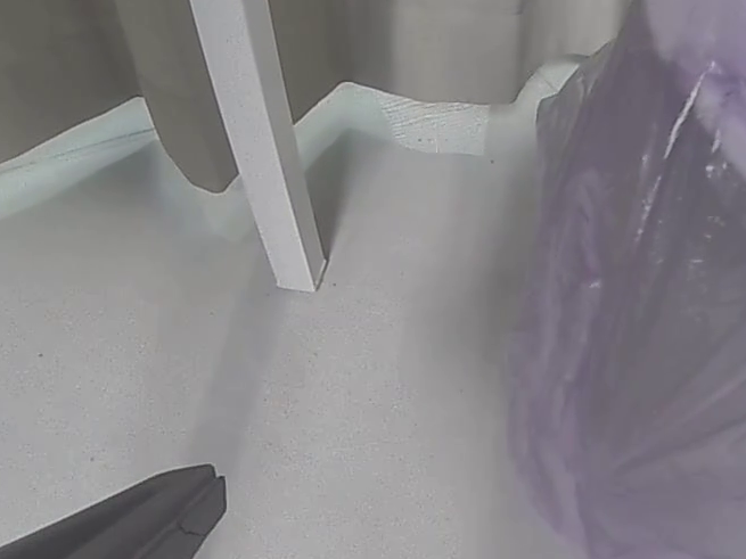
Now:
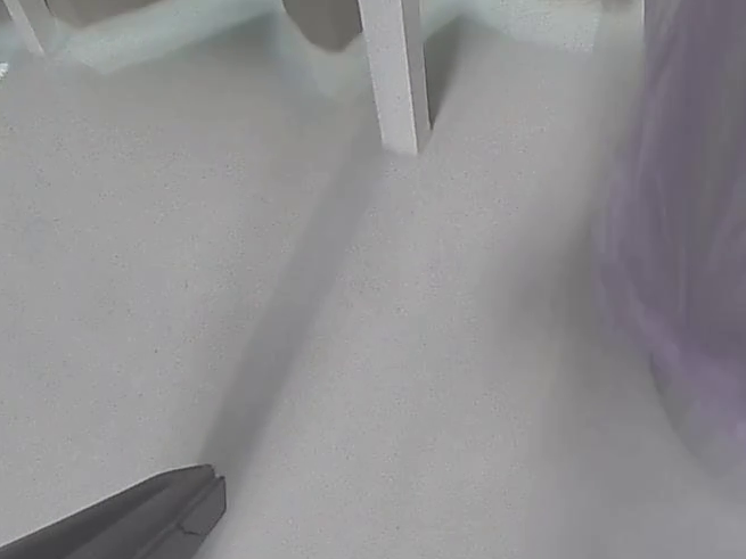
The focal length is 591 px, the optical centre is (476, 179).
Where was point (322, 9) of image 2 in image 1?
[199, 146]
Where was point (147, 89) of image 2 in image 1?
[32, 240]
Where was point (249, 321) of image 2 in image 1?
hidden
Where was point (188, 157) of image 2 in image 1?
[81, 314]
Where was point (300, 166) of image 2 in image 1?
[197, 315]
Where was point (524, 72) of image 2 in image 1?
[415, 185]
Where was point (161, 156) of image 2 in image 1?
[53, 315]
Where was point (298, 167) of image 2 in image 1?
[196, 316]
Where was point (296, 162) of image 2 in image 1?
[193, 310]
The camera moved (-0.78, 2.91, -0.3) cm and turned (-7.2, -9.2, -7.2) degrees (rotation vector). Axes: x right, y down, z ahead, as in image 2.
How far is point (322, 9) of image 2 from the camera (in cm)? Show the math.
Same point in image 1: (199, 146)
Lens distortion: too large to triangulate
Estimated depth ≈ 39.0 cm
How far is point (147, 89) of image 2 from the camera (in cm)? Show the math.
Same point in image 1: (32, 240)
Lens distortion: too large to triangulate
Estimated depth ≈ 43.9 cm
